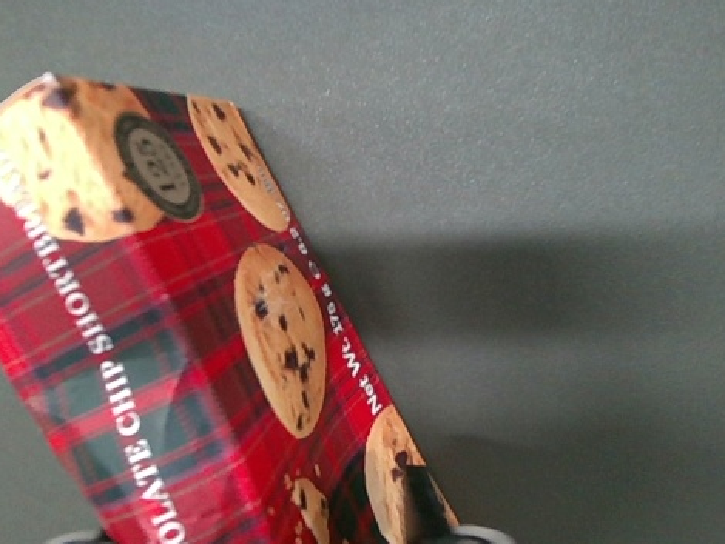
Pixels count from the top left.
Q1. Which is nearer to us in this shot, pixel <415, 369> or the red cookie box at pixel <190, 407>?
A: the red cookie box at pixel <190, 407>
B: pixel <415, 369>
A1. A: the red cookie box at pixel <190, 407>

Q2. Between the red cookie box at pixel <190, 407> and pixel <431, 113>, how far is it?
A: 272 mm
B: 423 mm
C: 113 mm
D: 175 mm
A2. C: 113 mm

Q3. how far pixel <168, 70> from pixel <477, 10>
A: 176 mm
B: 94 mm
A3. B: 94 mm

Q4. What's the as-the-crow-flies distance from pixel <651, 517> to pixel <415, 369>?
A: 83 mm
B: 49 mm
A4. A: 83 mm

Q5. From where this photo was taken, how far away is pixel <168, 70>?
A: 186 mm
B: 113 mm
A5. A: 186 mm

